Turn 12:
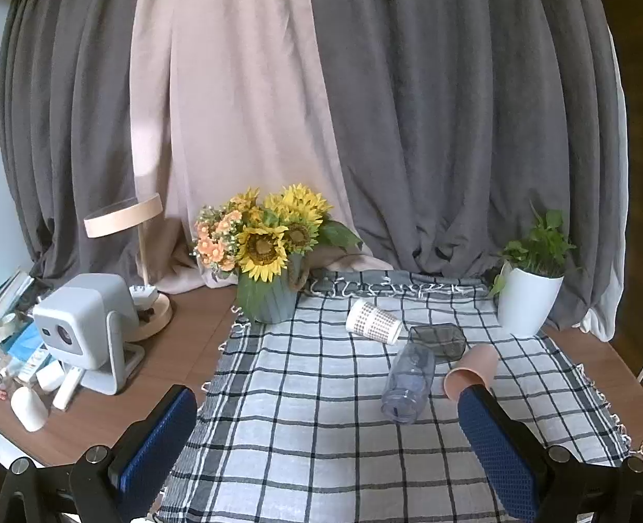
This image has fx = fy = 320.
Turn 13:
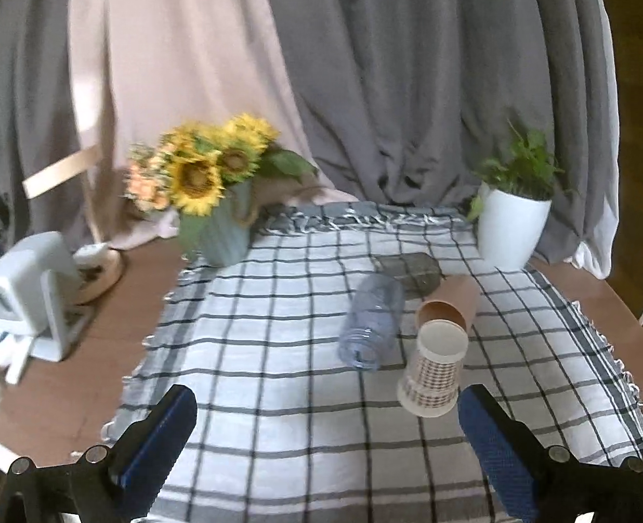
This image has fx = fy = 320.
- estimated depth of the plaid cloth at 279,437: 11.7 inches
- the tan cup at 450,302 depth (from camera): 14.3 inches
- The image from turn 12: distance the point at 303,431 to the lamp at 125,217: 19.1 inches
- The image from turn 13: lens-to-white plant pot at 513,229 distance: 19.3 inches
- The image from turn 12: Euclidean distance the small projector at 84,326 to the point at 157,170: 17.5 inches
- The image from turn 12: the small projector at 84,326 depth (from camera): 15.4 inches
